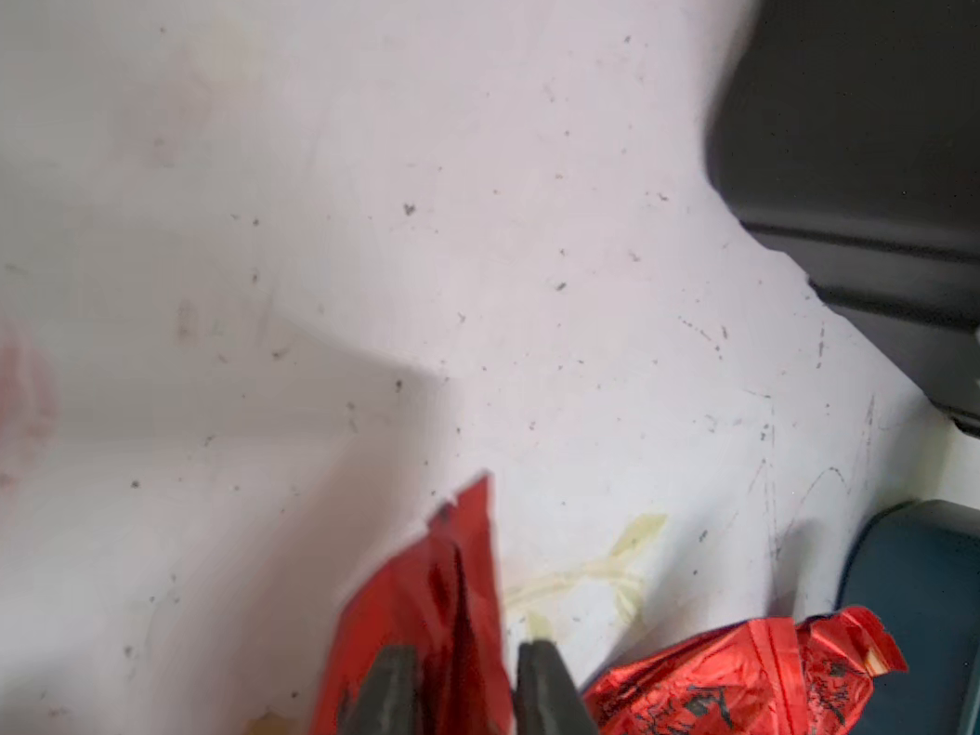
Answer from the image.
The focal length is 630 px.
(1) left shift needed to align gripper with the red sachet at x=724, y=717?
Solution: No
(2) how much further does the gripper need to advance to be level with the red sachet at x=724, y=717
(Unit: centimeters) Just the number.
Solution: 6.6
